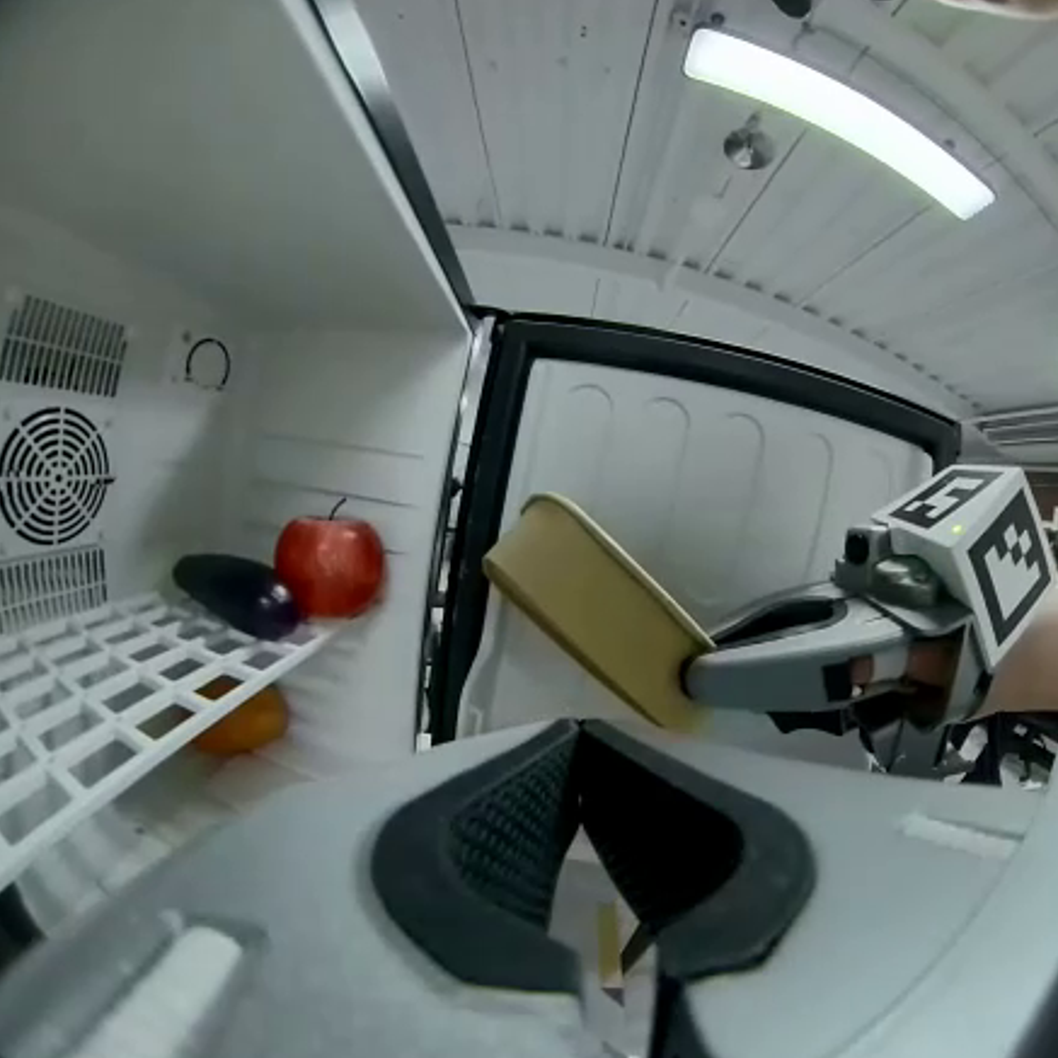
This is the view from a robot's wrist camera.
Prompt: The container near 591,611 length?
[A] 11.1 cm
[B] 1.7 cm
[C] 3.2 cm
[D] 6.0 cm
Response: A

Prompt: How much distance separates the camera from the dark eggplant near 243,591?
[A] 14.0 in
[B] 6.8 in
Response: B

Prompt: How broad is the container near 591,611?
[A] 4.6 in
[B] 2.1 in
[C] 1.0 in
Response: B

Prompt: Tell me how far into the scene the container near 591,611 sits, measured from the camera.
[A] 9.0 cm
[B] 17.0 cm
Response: B

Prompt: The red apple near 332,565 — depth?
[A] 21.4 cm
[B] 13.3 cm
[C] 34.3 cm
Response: A

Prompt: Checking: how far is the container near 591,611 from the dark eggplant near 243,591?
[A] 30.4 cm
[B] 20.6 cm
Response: B

